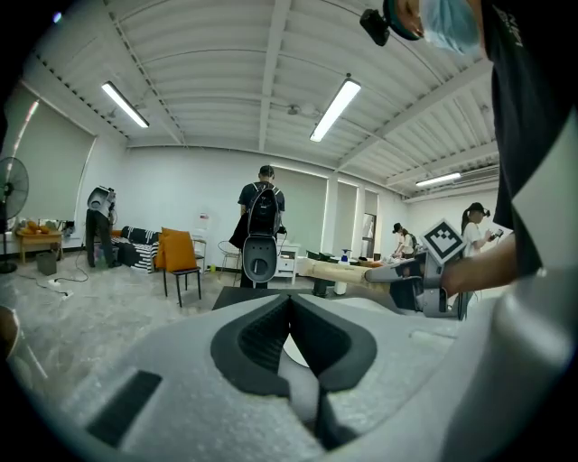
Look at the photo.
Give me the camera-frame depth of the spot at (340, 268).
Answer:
approximately 1.0 ft
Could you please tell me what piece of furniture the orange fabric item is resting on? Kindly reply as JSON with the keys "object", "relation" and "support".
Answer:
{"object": "orange fabric item", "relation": "on", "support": "chair"}
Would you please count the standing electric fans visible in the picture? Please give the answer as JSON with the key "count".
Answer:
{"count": 1}
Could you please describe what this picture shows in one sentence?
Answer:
A wide-angle view past a gripper's dark jaws shows a bright white room with several people standing around, some chairs and tables, and a person in a face mask close by on the right.
